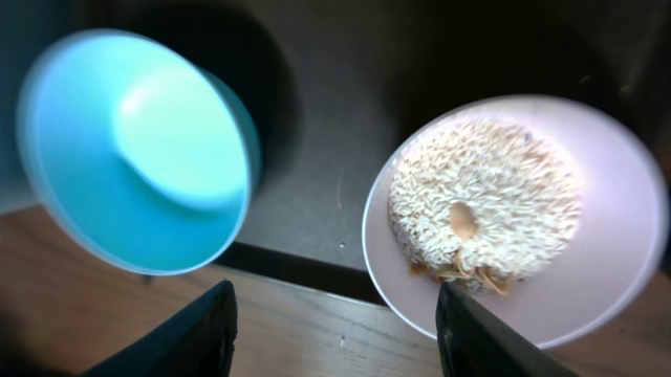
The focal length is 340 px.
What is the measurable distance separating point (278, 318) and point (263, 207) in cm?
8.4

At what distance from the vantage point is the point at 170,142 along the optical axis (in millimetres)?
206

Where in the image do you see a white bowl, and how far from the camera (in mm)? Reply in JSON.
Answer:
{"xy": [619, 220], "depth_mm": 147}

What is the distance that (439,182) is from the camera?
0.580ft

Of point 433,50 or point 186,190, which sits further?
point 186,190

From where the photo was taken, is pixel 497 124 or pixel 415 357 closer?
pixel 497 124

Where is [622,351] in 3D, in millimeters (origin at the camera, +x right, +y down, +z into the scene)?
(175, 99, 204)

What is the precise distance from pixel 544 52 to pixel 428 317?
0.142 meters

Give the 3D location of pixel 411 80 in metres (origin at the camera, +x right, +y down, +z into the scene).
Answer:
(0.041, -0.055, 0.175)

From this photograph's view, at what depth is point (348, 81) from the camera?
18.0cm

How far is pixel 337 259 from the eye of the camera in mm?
213

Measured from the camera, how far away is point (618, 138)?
128 mm

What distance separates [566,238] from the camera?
171 millimetres

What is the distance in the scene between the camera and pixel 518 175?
16.7 cm

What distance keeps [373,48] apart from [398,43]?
1.3 centimetres

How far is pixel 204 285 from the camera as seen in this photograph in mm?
240

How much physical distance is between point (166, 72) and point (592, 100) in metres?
0.218

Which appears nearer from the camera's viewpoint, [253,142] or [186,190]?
[253,142]
